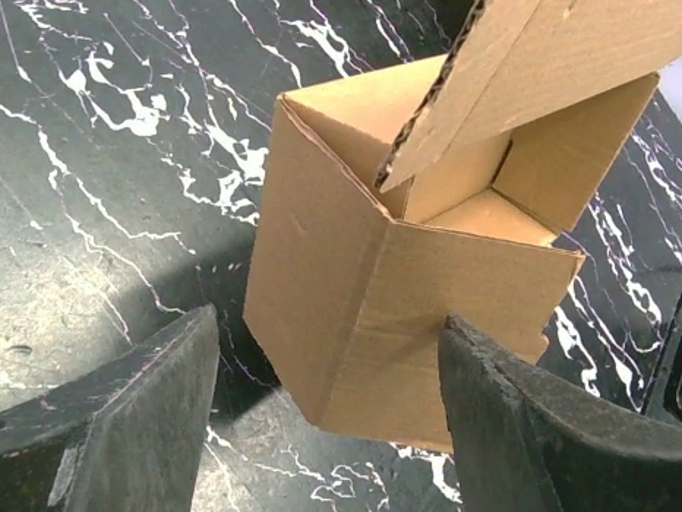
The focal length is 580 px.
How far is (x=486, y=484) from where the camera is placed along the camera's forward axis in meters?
0.103

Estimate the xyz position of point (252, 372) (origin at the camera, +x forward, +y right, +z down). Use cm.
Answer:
(23.4, -3.6, 4.7)

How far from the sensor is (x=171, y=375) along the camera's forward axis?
10.9 cm

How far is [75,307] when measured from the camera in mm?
202

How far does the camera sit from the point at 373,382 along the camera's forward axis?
0.161 m

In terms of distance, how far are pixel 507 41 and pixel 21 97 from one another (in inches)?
7.47

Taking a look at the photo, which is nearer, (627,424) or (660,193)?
(627,424)

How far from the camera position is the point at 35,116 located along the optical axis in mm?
217

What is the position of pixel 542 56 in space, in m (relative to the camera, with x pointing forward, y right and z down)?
(0.126, 0.044, -0.044)

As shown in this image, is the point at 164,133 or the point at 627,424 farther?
the point at 164,133

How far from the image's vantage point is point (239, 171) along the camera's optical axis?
262 mm

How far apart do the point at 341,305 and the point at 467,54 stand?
2.88 inches

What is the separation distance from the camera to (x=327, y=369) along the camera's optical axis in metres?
0.162

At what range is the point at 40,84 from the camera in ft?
0.728

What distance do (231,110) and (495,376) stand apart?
0.687ft

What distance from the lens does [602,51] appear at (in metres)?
0.152

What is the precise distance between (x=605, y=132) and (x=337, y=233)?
0.521ft

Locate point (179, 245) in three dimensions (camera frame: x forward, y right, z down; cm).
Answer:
(23.3, -6.6, -0.4)

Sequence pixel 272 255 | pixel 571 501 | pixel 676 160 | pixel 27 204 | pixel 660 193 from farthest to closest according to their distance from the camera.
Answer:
pixel 676 160
pixel 660 193
pixel 27 204
pixel 272 255
pixel 571 501

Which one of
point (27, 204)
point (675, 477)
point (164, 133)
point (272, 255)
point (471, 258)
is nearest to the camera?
point (675, 477)

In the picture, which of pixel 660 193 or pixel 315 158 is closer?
pixel 315 158

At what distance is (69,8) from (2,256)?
0.115 metres

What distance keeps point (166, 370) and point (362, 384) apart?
2.73 inches
